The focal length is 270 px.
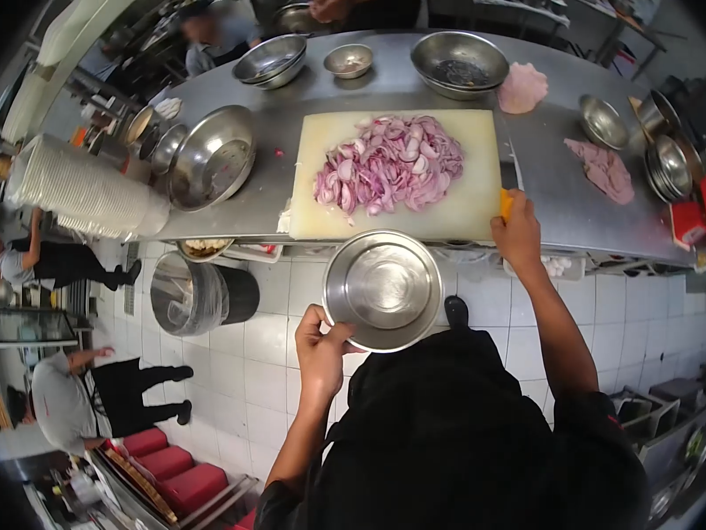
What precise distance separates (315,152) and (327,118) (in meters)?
0.095

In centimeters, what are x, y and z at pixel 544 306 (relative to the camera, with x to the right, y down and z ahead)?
(27.9, 5.9, 32.1)

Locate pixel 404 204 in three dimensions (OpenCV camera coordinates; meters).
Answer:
(0.097, -0.115, 0.504)

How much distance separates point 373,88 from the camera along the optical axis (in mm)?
592

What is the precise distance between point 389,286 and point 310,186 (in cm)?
26.7

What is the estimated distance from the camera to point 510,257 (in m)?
0.373

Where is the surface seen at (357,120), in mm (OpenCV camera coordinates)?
(8, -321, 542)

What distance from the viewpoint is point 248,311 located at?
61.04 inches

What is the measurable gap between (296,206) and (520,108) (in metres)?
0.583

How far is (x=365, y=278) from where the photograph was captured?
1.467ft

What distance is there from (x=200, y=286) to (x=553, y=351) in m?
1.174

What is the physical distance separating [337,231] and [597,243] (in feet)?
1.999

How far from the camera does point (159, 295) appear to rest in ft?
3.608

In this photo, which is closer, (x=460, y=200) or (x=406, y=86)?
(x=460, y=200)

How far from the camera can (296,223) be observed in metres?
0.531

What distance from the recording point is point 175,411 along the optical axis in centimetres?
142.3

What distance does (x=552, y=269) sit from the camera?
3.191ft

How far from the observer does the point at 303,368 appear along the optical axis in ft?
1.022

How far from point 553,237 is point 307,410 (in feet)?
1.835
